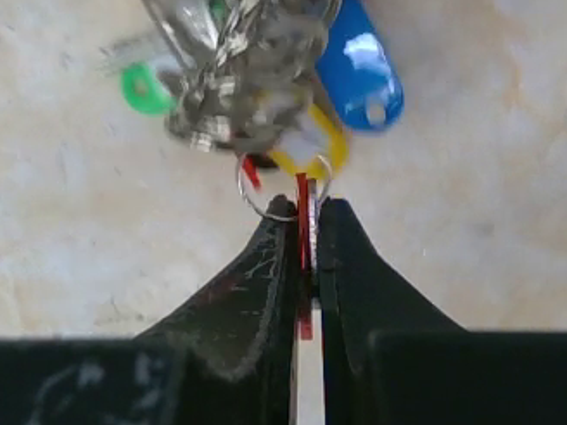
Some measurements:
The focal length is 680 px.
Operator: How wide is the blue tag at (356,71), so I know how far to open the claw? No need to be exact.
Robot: 2cm wide.
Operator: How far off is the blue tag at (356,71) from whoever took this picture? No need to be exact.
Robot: The camera is 20cm from the blue tag at (356,71).
